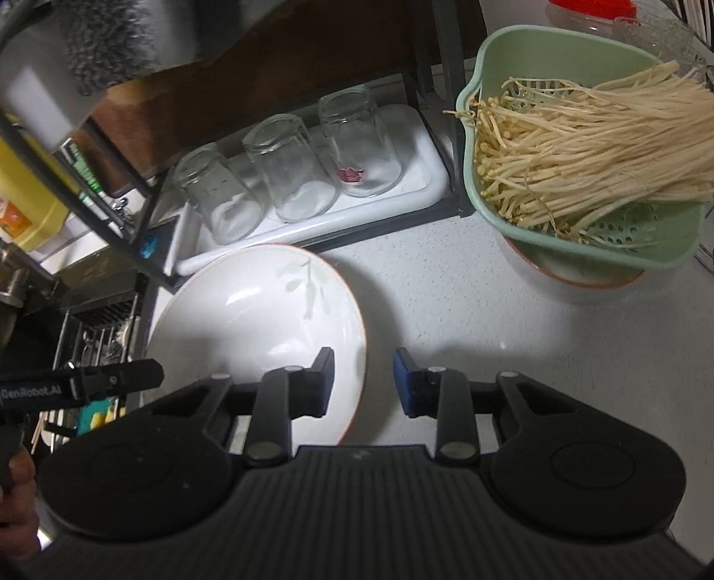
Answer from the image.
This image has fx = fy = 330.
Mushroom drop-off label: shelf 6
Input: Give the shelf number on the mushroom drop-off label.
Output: Shelf 6
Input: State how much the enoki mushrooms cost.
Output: Can't tell from the photo
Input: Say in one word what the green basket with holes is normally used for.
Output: Draining
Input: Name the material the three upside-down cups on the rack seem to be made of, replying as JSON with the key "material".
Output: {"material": "glass"}
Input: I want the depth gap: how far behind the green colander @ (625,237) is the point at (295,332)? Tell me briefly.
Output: Around 11.3 centimetres, I think.
